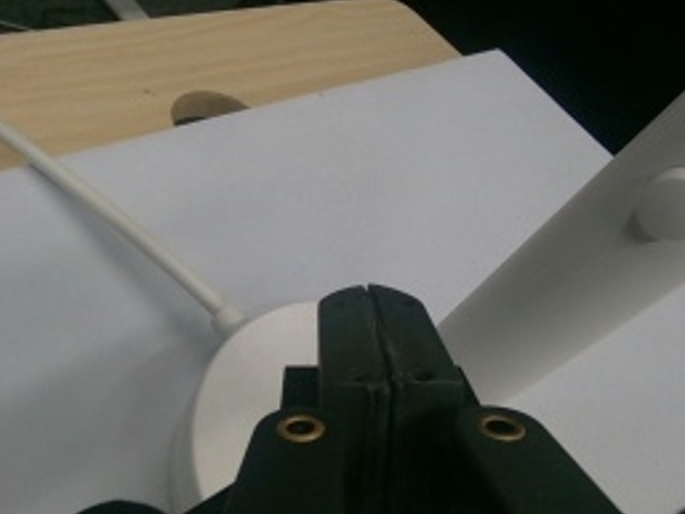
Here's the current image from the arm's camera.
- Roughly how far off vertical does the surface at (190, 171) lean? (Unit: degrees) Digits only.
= 89
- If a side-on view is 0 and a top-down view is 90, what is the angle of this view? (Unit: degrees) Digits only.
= 43
